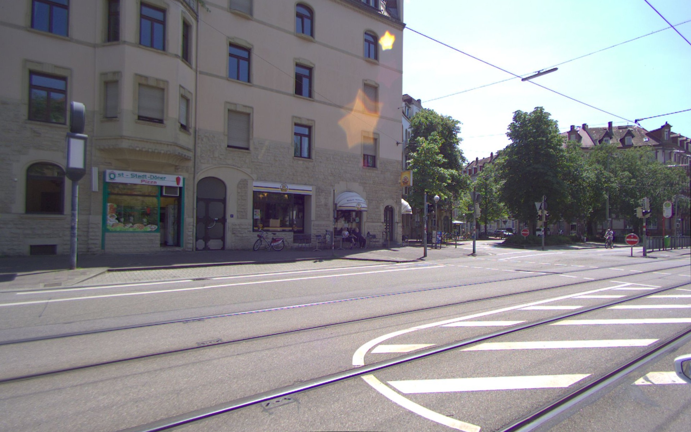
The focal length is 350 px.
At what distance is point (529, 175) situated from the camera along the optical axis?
34.5m

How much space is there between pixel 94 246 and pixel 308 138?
12.0 meters

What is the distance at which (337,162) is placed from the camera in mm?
22141

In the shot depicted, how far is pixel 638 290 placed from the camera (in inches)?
336

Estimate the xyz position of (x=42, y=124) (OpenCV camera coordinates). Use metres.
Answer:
(-12.10, -3.59, 14.03)

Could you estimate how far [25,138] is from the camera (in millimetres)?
13749

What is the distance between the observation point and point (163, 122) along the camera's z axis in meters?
15.5

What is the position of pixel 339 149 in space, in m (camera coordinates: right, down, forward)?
(-0.56, -4.15, 22.32)

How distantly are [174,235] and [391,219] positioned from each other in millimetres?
13839

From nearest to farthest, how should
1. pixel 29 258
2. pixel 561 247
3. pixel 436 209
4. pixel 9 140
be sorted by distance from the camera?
pixel 29 258
pixel 9 140
pixel 561 247
pixel 436 209

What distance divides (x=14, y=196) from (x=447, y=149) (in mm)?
38807

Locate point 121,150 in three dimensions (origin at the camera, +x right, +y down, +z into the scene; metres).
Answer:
(-9.66, -2.79, 15.07)

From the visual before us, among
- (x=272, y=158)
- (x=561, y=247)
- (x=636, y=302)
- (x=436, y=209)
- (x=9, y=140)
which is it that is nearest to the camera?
(x=636, y=302)

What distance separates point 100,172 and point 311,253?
9.58 metres

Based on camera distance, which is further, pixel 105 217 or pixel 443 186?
pixel 443 186

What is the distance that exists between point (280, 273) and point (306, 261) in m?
4.02

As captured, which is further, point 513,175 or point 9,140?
point 513,175

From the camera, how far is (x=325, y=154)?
855 inches

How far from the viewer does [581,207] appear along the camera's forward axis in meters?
42.6

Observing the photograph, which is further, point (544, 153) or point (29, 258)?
point (544, 153)

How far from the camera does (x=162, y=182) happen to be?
16.5 metres

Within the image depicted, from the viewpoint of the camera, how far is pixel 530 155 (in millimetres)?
35443

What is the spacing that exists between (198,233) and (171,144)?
432 centimetres
